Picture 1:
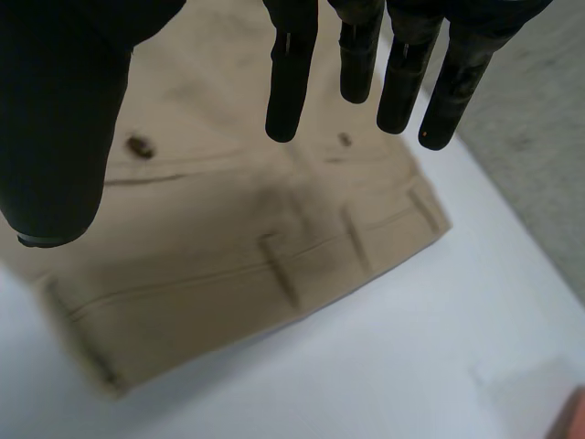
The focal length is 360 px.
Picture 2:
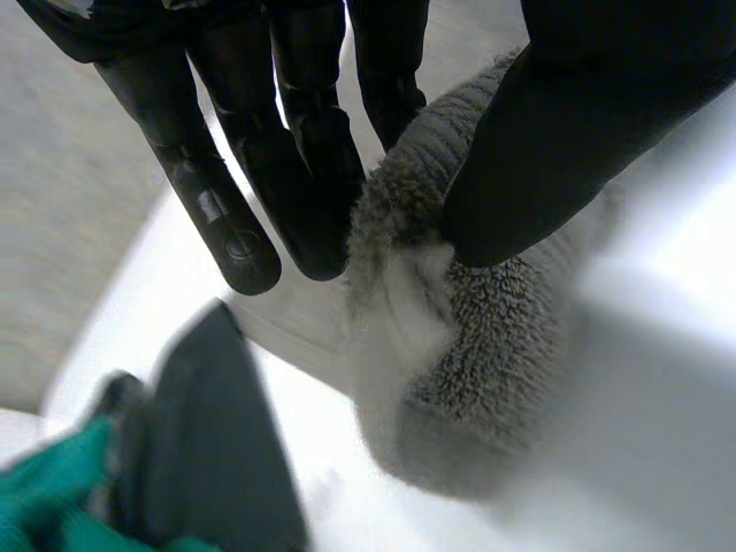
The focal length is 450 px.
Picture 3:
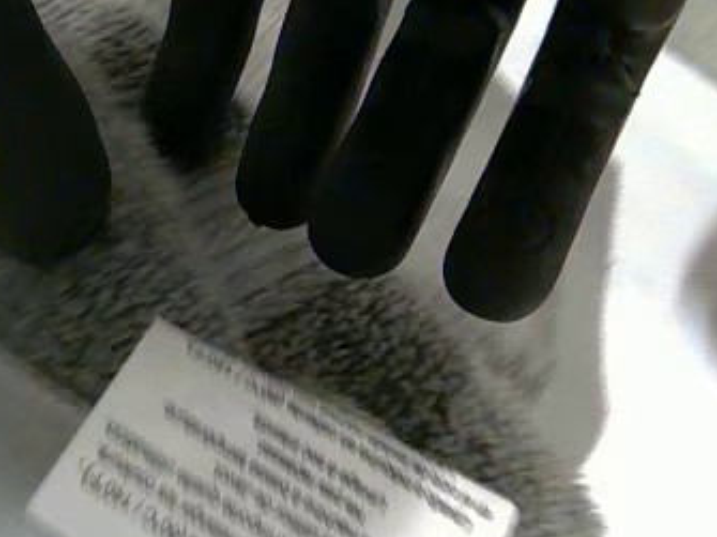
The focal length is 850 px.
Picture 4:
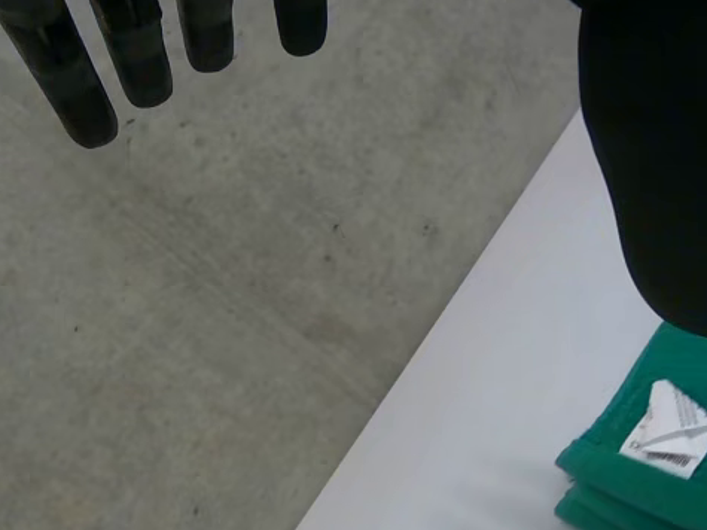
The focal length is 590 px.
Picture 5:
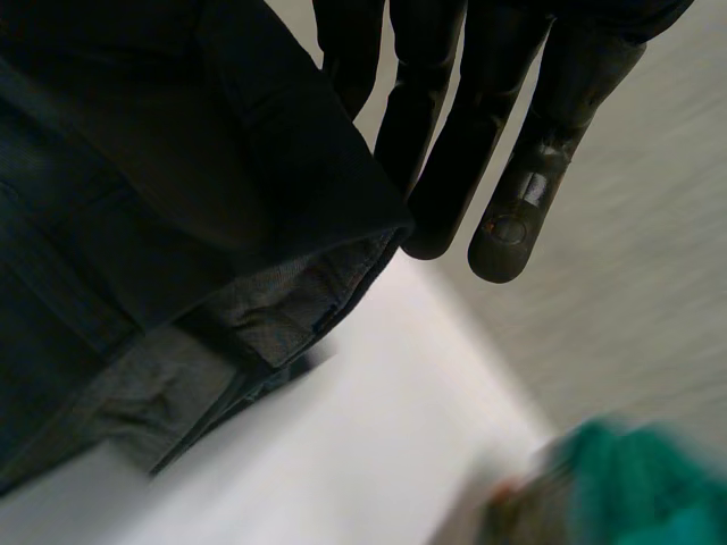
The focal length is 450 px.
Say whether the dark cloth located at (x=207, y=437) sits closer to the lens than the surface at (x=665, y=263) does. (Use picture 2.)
no
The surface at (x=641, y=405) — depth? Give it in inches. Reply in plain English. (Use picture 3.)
The surface at (x=641, y=405) sits 9.8 inches from the camera.
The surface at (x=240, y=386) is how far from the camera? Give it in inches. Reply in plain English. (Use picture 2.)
The camera sees the surface at (x=240, y=386) at a depth of 11.8 inches.
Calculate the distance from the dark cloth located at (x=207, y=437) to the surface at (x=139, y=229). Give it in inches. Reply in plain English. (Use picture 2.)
The dark cloth located at (x=207, y=437) and the surface at (x=139, y=229) sit about 18.8 inches from each other.
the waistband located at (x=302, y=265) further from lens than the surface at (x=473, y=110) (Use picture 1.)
no
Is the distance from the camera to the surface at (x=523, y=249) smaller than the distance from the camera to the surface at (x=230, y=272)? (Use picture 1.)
no
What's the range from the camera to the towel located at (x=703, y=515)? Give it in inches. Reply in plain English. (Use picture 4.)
The photo places the towel located at (x=703, y=515) at a depth of 9.8 inches.
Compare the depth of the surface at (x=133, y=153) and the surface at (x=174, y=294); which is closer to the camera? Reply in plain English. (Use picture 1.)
Of the surface at (x=133, y=153) and the surface at (x=174, y=294), the camera is closer to the surface at (x=174, y=294).
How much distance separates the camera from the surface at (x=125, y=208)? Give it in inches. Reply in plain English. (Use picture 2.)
The distance between the camera and the surface at (x=125, y=208) comes out to 25.6 inches.
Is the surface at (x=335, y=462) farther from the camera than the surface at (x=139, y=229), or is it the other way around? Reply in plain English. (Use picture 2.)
Comparing the surface at (x=335, y=462) with the surface at (x=139, y=229), the object at greater depth is the surface at (x=139, y=229).
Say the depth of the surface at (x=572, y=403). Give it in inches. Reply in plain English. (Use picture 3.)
The depth at the surface at (x=572, y=403) is 9.1 inches.
